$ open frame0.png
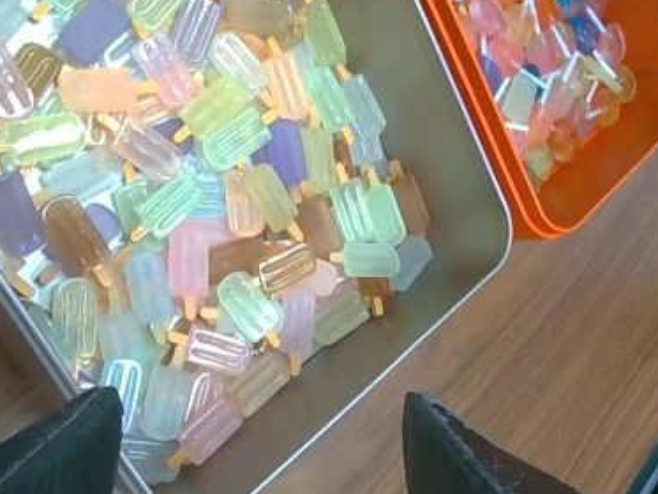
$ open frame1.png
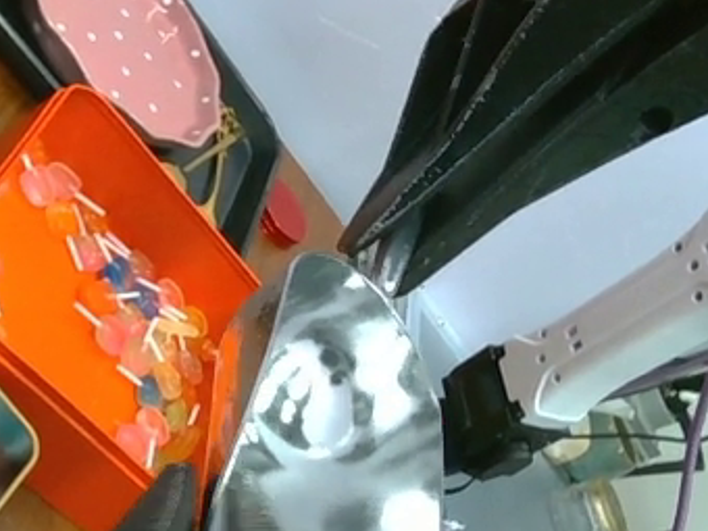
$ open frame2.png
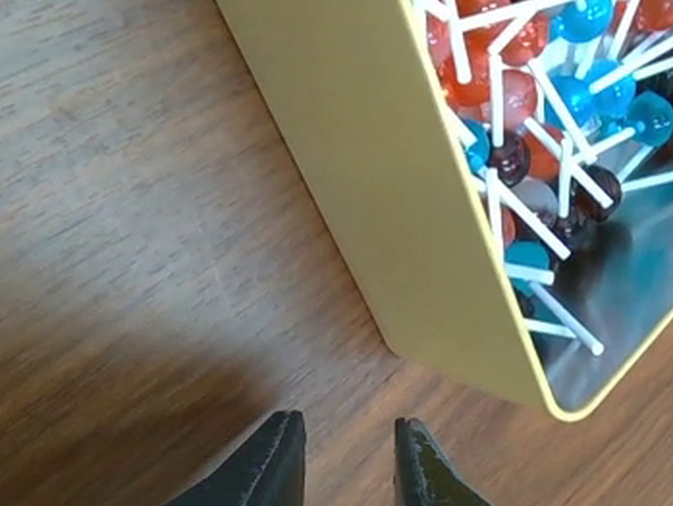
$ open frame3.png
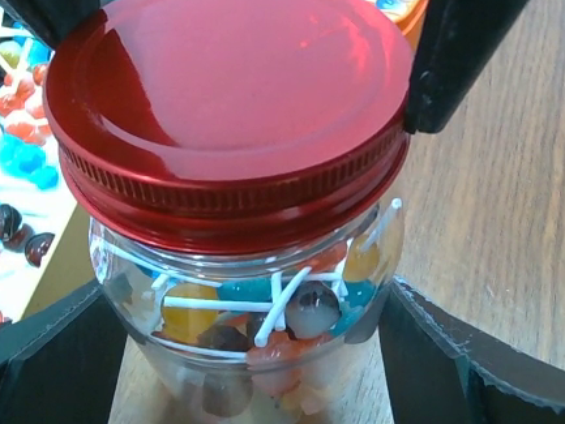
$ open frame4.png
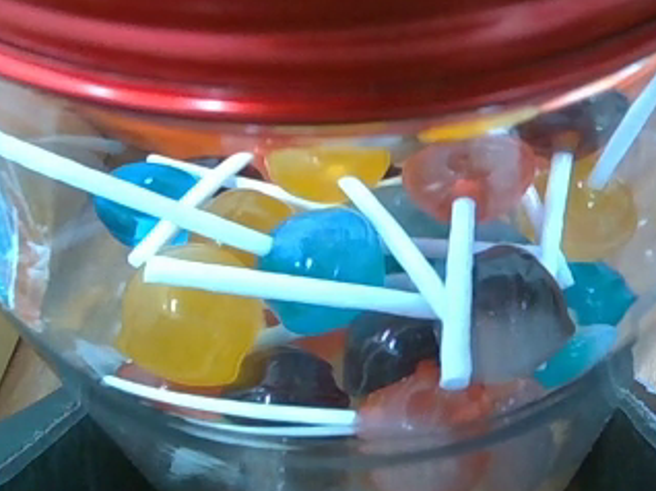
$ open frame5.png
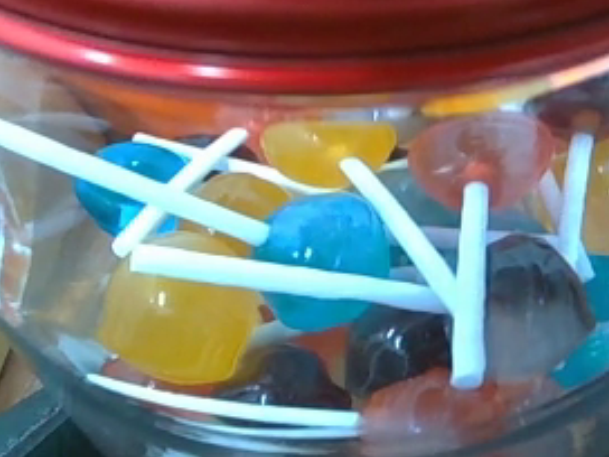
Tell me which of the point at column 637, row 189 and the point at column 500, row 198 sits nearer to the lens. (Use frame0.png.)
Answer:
the point at column 500, row 198
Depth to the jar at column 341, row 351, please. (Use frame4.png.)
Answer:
0.071 m
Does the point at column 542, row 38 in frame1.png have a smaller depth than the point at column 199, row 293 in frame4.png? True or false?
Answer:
false
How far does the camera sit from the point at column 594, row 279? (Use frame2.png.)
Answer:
0.189 m
